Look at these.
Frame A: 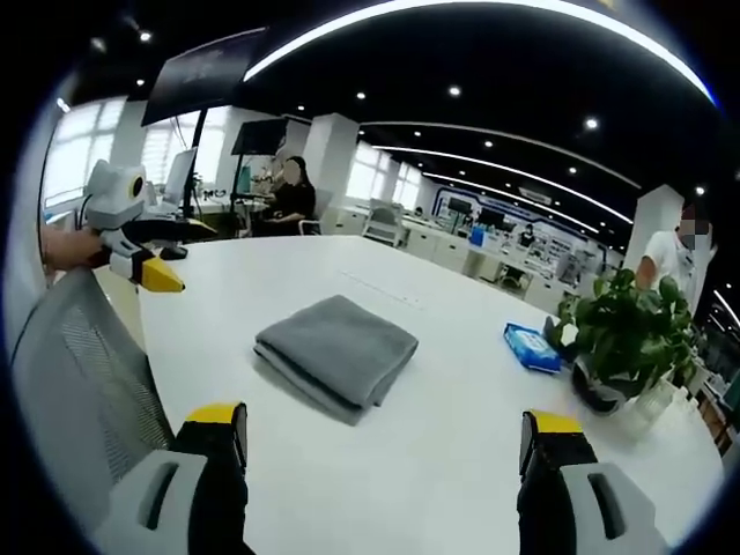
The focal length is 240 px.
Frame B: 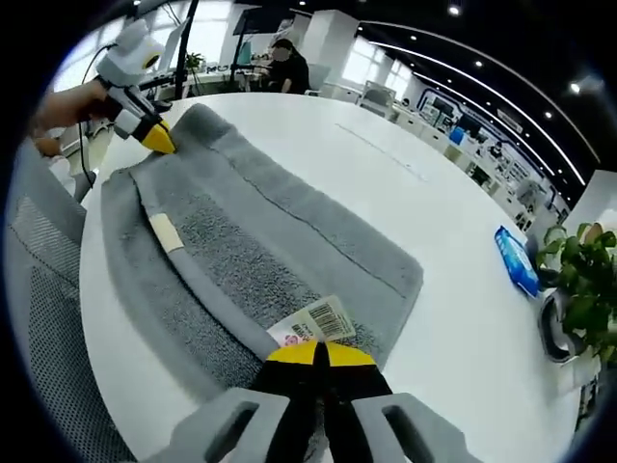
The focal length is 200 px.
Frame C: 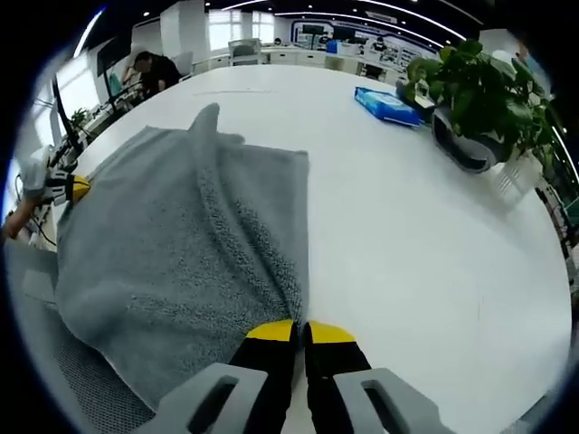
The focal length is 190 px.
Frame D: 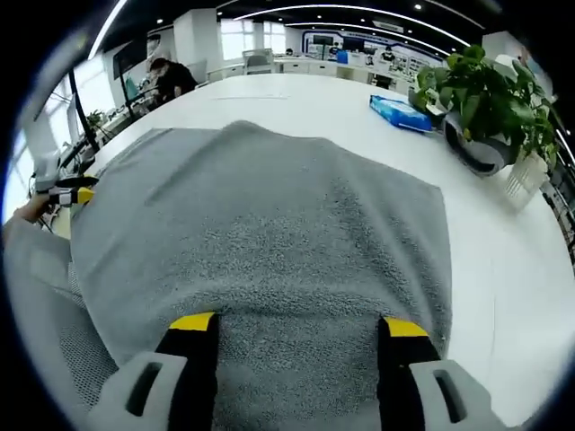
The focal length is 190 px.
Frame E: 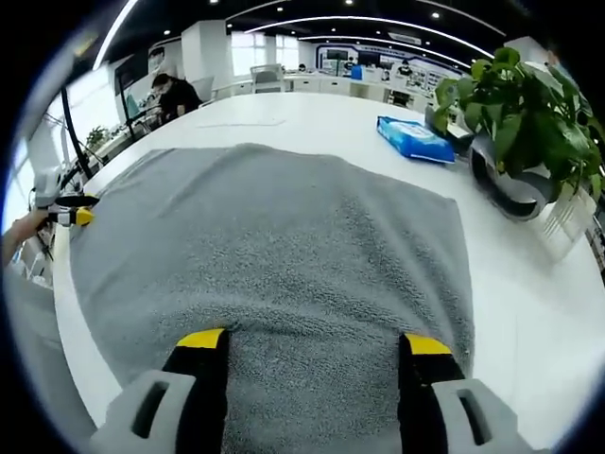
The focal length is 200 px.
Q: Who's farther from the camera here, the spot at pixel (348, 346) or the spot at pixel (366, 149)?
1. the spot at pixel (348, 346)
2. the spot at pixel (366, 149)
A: 2
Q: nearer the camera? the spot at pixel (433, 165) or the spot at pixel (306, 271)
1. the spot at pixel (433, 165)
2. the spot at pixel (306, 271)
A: 2
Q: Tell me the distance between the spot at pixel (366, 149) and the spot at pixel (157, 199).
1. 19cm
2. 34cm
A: 2
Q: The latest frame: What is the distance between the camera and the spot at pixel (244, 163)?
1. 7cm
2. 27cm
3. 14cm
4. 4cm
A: 2
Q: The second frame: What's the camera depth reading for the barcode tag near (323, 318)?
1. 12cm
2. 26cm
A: 1
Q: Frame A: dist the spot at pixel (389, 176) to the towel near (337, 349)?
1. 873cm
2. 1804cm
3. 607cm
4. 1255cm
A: 3
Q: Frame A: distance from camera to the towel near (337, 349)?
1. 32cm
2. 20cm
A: 1
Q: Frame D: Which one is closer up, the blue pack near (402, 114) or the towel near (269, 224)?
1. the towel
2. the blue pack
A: 1
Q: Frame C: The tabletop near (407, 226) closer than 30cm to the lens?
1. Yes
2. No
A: 1
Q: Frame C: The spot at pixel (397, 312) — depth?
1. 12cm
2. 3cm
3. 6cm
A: 1
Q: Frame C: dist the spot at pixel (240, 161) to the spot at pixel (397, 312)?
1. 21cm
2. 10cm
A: 1
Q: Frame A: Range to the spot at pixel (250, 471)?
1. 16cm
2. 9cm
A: 1
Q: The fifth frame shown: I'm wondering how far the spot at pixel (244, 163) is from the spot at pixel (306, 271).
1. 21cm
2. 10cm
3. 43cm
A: 1
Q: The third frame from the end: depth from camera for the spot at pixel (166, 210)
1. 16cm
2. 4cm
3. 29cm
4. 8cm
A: 1
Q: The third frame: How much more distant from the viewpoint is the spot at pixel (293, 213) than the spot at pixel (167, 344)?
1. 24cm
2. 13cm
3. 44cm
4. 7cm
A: 4
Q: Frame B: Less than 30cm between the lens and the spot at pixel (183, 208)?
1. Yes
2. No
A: 1
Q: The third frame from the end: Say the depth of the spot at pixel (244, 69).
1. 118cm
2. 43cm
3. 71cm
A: 3
